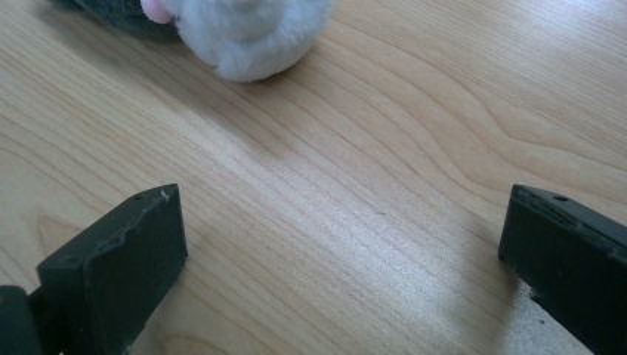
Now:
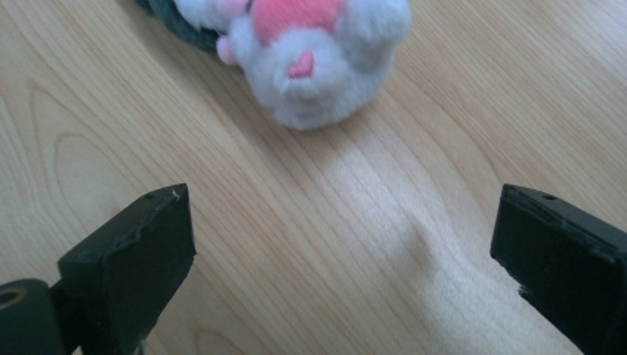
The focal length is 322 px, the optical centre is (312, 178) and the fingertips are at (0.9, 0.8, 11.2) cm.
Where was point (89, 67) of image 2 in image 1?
[6, 79]
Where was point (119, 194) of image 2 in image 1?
[46, 198]
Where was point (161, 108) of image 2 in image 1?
[94, 102]
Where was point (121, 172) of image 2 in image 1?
[49, 174]
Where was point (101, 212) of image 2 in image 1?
[23, 224]
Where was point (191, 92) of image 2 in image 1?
[127, 81]
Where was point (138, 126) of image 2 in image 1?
[67, 124]
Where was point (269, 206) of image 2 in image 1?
[233, 173]
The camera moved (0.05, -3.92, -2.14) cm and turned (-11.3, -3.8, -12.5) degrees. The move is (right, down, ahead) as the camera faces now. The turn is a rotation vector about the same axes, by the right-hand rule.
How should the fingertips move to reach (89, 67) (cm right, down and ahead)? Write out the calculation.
In image 1: (6, 79)
Lens distortion: small
Corrected for the turn = (6, 79) rotated by (11.3, 3.8, 12.5) degrees = (52, -54)
Parallax in y = -54 - 67 = -121 px
Pixels from centre = -54 - 178 = -232 px
Depth = (focal length · move down - pixels from centre · move ahead) / parallax = (322 · (-3.92) - (-232) · (-2.14)) / (-121) = (-1262.24 - 496.48) / (-121) = -1758.72 / (-121) = 14.5 cm
Right of the camera = (x - centre x) · depth / focal length = (89 - 312) · 14.5 / 322 = -10.0 cm
Down from the camera = (y - centre y) · depth / focal length = (67 - 178) · 14.5 / 322 = -5.0 cm
Offset = (right, down, depth) - fingertips = (-10.0, -5.0, 14.5) - (0.9, 0.8, 11.2) = (-10.9, -5.8, 3.3) cm
Between the fingers? no
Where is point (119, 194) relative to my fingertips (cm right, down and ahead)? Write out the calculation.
In image 1: (46, 198)
Lens distortion: small
Corrected for the turn = (46, 198) rotated by (11.3, 3.8, 12.5) degrees = (83, 81)
Parallax in y = 81 - 194 = -113 px
Pixels from centre = 81 - 178 = -97 px
Depth = (focal length · move down - pixels from centre · move ahead) / parallax = (322 · (-3.92) - (-97) · (-2.14)) / (-113) = (-1262.24 - 207.58) / (-113) = -1469.82 / (-113) = 13.0 cm
Right of the camera = (x - centre x) · depth / focal length = (119 - 312) · 13.0 / 322 = -7.8 cm
Down from the camera = (y - centre y) · depth / focal length = (194 - 178) · 13.0 / 322 = 0.6 cm
Offset = (right, down, depth) - fingertips = (-7.8, 0.6, 13.0) - (0.9, 0.8, 11.2) = (-8.7, -0.2, 1.8) cm
Between the fingers? no
